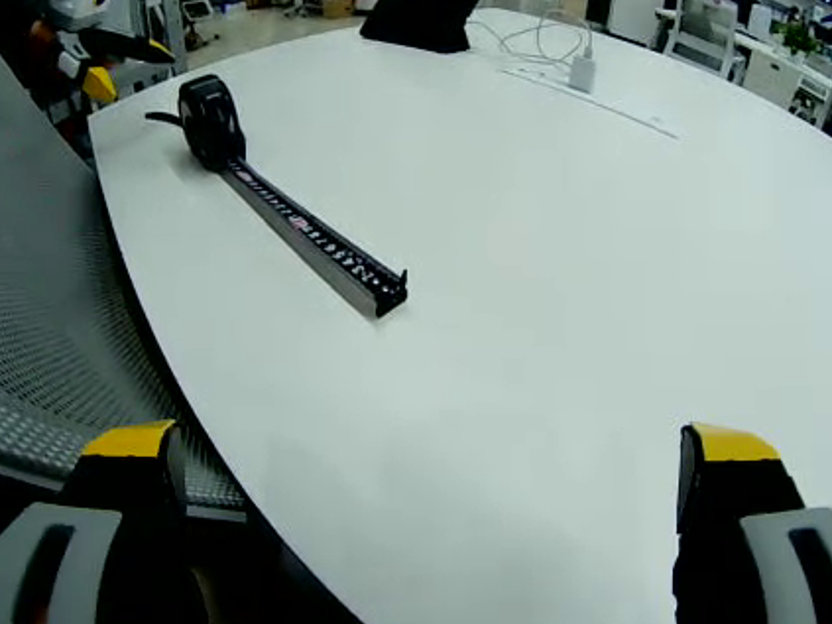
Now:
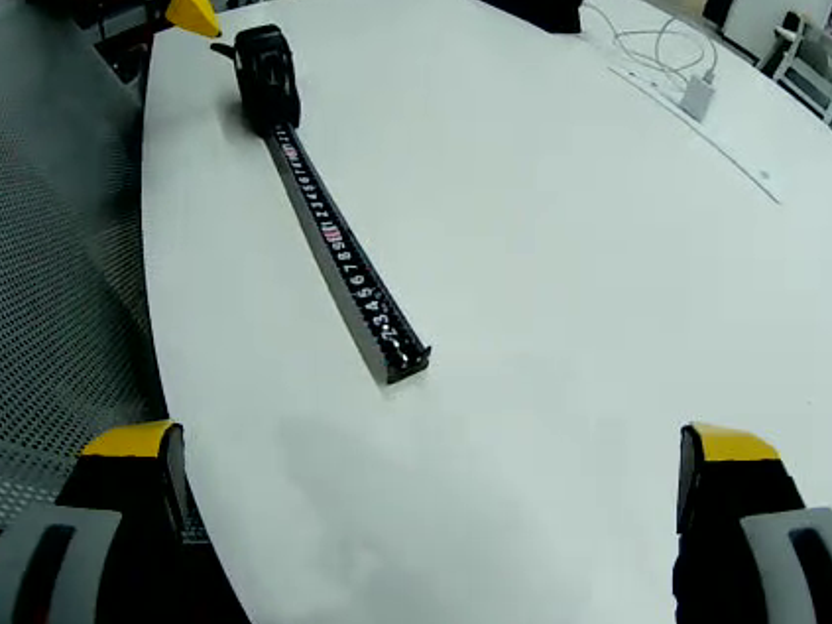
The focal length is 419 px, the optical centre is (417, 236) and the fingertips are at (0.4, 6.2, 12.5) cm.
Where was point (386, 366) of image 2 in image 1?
[373, 302]
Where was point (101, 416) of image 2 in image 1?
[118, 379]
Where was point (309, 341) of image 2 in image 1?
[299, 303]
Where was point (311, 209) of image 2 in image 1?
[276, 210]
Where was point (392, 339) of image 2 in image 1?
[371, 279]
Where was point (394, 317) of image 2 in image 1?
[369, 264]
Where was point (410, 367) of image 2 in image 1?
[392, 298]
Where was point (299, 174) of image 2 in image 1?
[258, 189]
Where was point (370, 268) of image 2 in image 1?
[339, 237]
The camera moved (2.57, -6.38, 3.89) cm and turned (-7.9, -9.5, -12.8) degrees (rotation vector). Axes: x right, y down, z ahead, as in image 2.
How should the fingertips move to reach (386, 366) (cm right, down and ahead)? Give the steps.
Same point in image 1: (373, 302)
Lens distortion: small
Corrected for the turn = (373, 302) rotated by (7.9, 9.5, 12.8) degrees = (435, 240)
Parallax in y = 240 - 366 = -126 px
Pixels from centre = 240 - 236 = 4 px
Depth = (focal length · move down - pixels from centre · move ahead) / parallax = (419 · (-6.38) - 4 · 3.89) / (-126) = (-2673.22 - 15.56) / (-126) = -2688.78 / (-126) = 21.3 cm
Right of the camera ≈ -1.7 cm
Down from the camera ≈ 6.8 cm
From the fingertips = (right, down, depth) - fingertips = (-1.7, 6.8, 21.3) - (0.4, 6.2, 12.5) = (-2.1, 0.6, 8.8) cm
Between the fingers? no
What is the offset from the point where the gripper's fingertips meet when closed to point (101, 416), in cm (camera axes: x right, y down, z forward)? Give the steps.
Same point in image 1: (118, 379)
Lens distortion: too large to triangulate
Depth by eye ≈ 16.1 cm
Right of the camera ≈ -16.9 cm
Down from the camera ≈ 9.6 cm
From the fingertips = (right, down, depth) - fingertips = (-16.9, 9.6, 16.1) - (0.4, 6.2, 12.5) = (-17.3, 3.4, 3.6) cm
Between the fingers? no
